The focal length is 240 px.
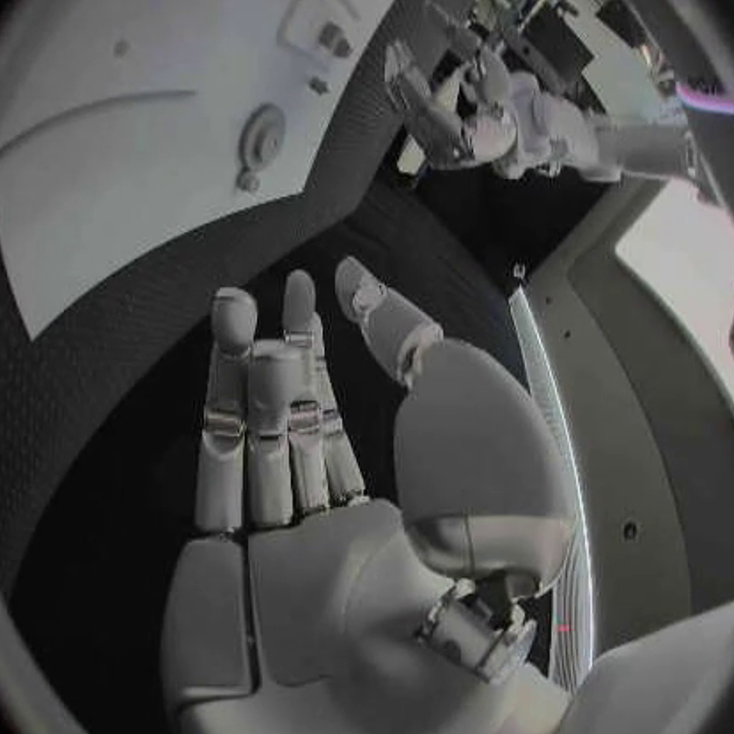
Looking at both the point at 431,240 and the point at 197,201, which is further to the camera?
the point at 431,240

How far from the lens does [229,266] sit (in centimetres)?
30.0

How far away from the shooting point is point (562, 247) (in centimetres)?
215.9

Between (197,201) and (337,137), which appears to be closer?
(197,201)

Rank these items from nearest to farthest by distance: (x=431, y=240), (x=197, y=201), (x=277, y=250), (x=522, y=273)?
(x=197, y=201)
(x=277, y=250)
(x=431, y=240)
(x=522, y=273)

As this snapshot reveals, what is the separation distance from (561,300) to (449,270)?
131.4cm

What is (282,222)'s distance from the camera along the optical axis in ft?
1.23

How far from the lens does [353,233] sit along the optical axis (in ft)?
4.49

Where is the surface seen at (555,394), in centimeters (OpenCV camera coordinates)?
(161.8, 19.3, 164.7)

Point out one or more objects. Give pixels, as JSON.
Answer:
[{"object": "board", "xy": [112, 133]}]

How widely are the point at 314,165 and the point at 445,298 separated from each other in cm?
152.6

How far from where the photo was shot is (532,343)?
2.19m

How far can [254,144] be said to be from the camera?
0.590ft

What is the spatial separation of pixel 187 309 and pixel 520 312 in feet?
10.68

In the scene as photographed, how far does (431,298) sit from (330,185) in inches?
48.30

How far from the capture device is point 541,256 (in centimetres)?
246.1

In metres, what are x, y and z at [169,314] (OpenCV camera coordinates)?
(-0.237, -0.049, 0.223)

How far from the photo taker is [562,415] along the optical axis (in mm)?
1496
